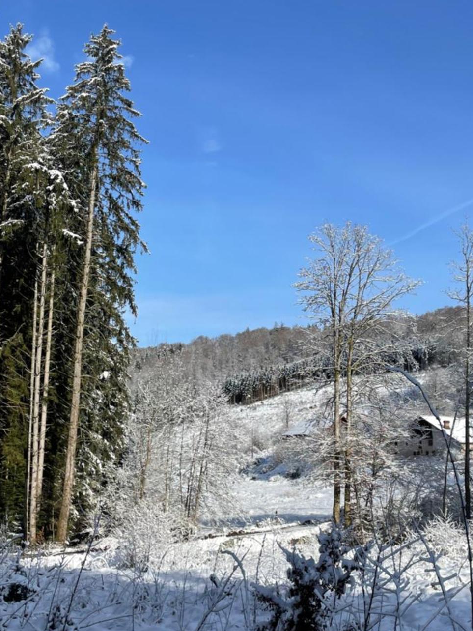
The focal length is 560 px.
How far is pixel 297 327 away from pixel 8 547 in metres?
11.3

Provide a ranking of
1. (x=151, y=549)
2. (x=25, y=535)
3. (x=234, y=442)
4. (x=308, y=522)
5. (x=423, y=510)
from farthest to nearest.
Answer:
(x=234, y=442) → (x=308, y=522) → (x=423, y=510) → (x=25, y=535) → (x=151, y=549)

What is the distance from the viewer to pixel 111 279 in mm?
18571

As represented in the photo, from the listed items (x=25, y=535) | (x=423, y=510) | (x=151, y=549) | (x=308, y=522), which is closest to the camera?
(x=151, y=549)

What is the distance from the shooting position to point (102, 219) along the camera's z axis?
58.9 feet

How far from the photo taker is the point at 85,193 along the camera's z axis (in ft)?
57.3

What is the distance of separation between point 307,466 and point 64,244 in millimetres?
9794

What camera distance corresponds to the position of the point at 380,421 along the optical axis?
15.6 meters

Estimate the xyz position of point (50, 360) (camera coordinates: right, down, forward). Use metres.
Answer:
(-5.74, 1.42, 17.91)

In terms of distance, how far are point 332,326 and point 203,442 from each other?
51.7 feet

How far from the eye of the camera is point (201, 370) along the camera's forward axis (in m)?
75.6

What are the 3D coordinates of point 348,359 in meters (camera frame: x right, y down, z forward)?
(3.24, 1.28, 15.84)

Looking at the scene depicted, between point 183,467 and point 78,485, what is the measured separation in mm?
11923

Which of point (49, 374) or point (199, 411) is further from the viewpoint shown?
point (199, 411)

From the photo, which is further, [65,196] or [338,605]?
[65,196]

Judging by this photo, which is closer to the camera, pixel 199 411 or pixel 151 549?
pixel 151 549

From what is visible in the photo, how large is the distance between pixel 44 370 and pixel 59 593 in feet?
38.7

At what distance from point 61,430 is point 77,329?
13.5 ft

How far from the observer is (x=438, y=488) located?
21.1 m

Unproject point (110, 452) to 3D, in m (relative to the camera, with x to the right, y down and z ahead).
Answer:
(-4.59, 5.05, 20.83)

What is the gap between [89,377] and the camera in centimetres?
1694

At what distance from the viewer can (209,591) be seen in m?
5.43

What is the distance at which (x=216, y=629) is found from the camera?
506 centimetres
